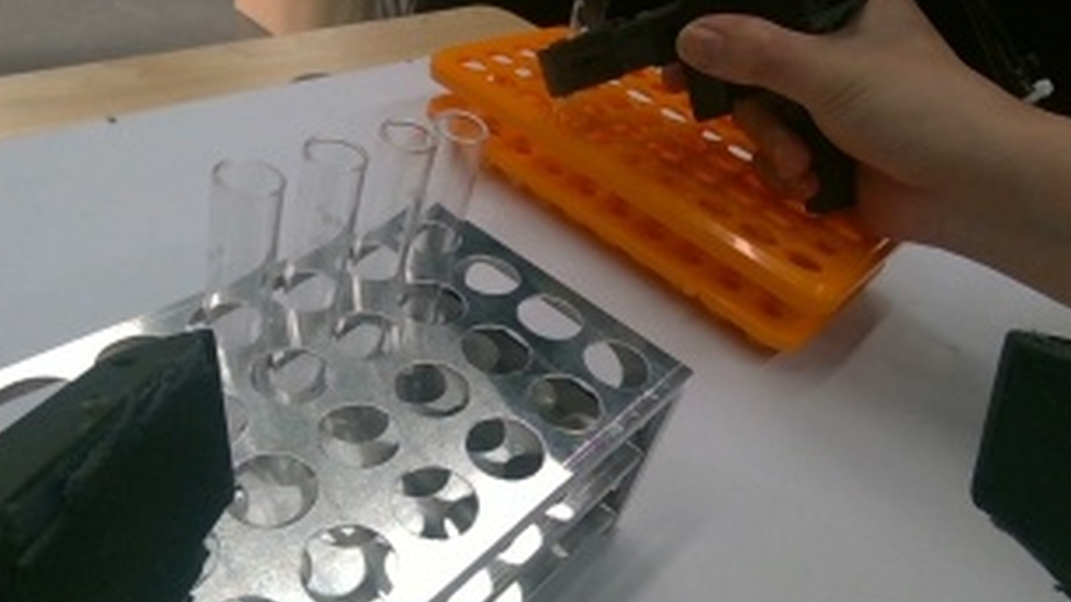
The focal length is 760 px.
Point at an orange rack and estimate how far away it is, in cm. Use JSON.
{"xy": [638, 169], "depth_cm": 35.5}
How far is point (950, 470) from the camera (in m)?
0.316
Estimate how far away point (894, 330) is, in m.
0.388
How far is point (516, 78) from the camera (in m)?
0.403
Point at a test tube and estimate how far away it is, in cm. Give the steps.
Pixel: (313, 257)
Edges: (286, 345), (342, 142)
Size in the image = √((342 − 286)² + (345 − 142)²) = 211 px
Physical size ≈ 5.1 cm
Distance = focal length × physical size ÷ size in the image = 760 × 5.1 ÷ 211 = 18.4 cm
